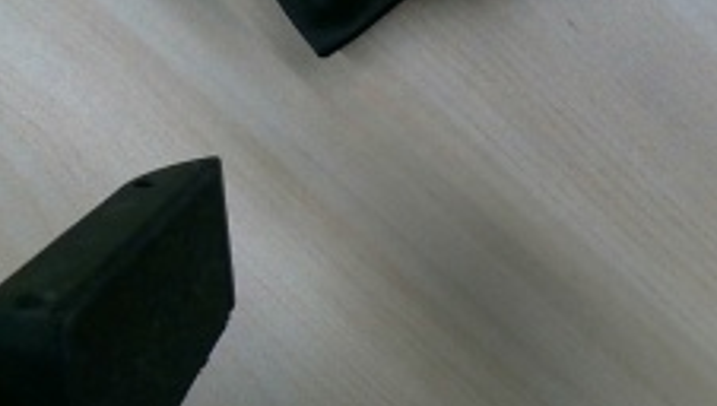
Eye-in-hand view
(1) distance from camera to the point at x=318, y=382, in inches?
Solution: Estimated at 6.0 inches.
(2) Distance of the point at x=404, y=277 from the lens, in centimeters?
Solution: 14.9 centimeters from the camera.
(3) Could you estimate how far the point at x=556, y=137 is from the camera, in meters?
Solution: That's 0.143 meters.
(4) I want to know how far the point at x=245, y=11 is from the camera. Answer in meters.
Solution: Close to 0.144 meters.
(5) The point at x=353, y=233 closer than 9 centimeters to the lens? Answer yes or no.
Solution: no
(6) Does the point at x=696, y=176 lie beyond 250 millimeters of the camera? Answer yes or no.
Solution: no
